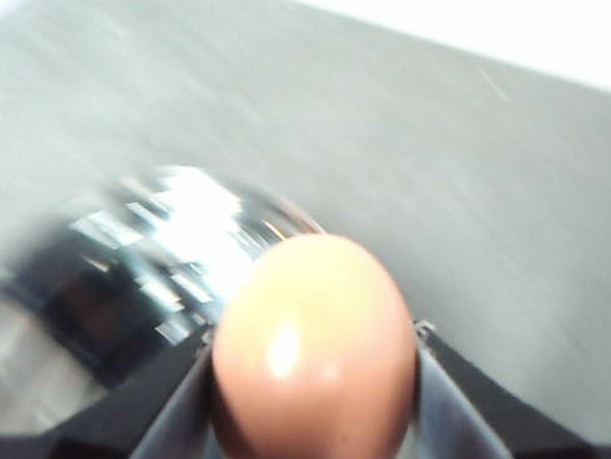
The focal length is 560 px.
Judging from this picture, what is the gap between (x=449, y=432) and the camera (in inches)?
3.94

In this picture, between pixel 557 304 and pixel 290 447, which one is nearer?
pixel 290 447

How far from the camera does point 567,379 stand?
1.256ft

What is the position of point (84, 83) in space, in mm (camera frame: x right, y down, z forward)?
(-247, -164, 633)

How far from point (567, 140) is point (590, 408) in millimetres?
247

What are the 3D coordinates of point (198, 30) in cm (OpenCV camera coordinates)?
(-12.7, -23.7, 66.8)

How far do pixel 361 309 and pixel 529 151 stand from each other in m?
0.453

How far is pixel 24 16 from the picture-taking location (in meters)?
0.726

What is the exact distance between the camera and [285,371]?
0.096 metres

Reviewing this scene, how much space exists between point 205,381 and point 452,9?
574mm

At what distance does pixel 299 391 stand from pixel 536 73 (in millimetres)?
551

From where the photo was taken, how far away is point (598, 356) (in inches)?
15.31

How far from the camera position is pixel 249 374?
100mm

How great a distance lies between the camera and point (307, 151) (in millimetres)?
537

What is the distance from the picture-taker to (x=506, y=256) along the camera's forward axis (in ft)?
1.458

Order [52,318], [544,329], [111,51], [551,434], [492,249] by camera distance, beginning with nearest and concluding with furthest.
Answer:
[551,434] < [52,318] < [544,329] < [492,249] < [111,51]

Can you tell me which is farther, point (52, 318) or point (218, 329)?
point (52, 318)

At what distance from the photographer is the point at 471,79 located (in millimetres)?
566

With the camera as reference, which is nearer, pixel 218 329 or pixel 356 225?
pixel 218 329

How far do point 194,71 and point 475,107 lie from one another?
306mm

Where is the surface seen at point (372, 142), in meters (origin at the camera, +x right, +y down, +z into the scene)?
(0.065, -0.083, 0.534)

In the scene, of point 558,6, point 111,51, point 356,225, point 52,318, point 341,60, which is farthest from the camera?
point 111,51

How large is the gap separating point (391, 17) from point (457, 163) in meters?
0.230
